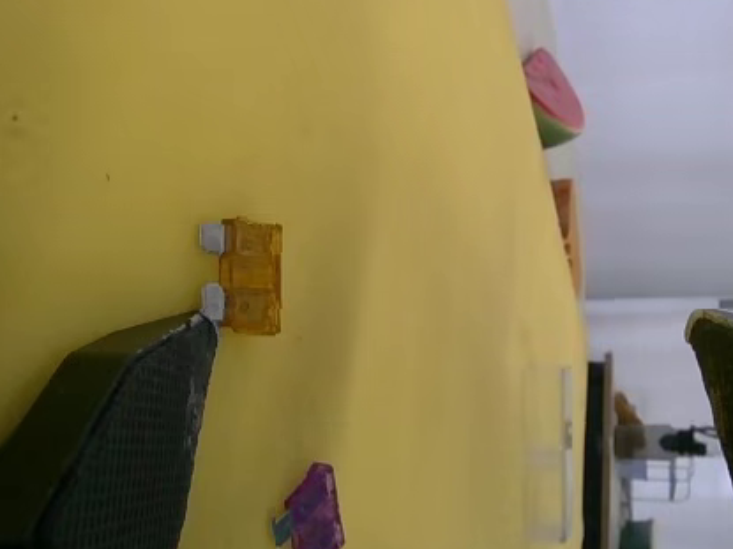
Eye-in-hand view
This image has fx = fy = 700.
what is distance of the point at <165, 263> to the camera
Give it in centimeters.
Approximately 9.9 cm.
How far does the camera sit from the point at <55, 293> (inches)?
Approximately 3.2 in.
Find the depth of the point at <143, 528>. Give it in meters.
Approximately 0.073 m.
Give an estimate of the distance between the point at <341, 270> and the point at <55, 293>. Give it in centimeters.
Approximately 8.1 cm.
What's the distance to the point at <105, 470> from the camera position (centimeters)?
Approximately 6.5 cm.
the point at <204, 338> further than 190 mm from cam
Nope.
